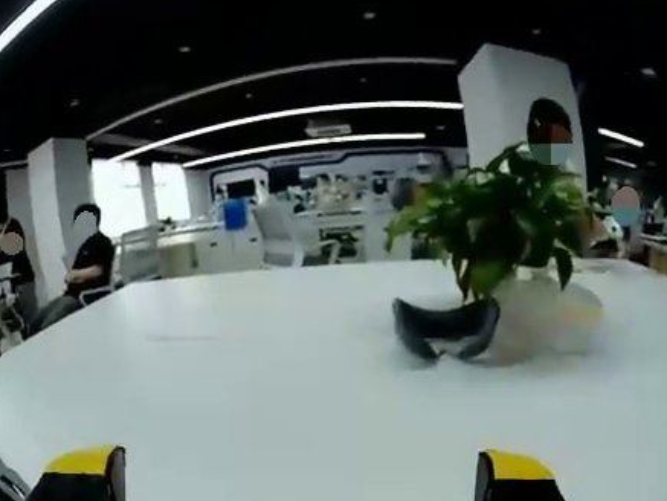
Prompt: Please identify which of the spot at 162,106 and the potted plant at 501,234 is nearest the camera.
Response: Between the spot at 162,106 and the potted plant at 501,234, the one more in the foreground is the potted plant at 501,234.

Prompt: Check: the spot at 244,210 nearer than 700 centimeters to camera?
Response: Yep

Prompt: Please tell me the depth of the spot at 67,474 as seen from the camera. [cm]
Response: The depth of the spot at 67,474 is 5.4 centimeters.

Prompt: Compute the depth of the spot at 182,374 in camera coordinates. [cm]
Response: In camera coordinates, the spot at 182,374 has a depth of 45.6 centimeters.

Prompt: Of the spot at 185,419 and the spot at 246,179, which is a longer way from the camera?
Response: When the spot at 185,419 and the spot at 246,179 are compared by camera distance, the farther is the spot at 246,179.

